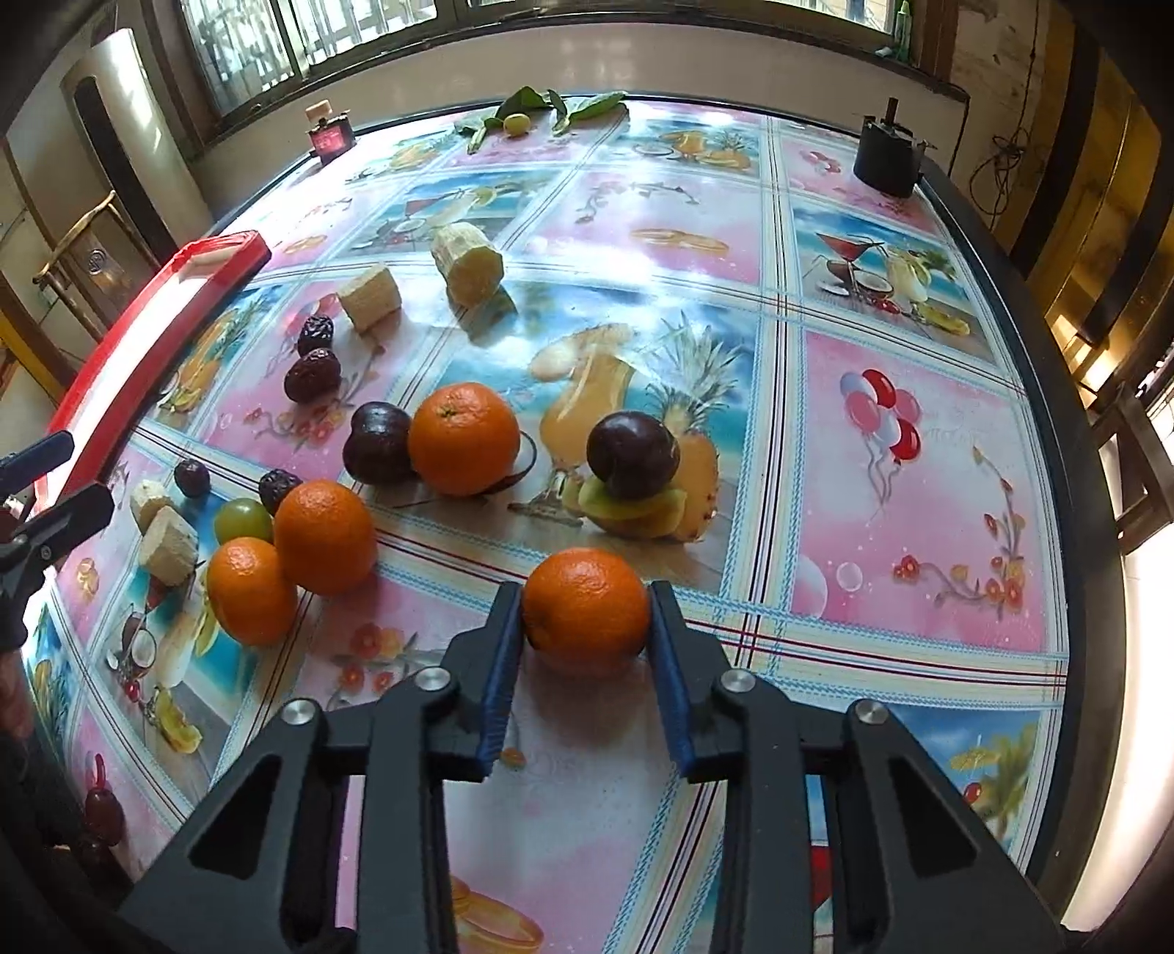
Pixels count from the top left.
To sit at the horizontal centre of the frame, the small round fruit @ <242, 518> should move right.
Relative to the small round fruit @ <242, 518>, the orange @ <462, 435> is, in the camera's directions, 9 centimeters to the right, 3 centimeters up and 1 centimeter back.
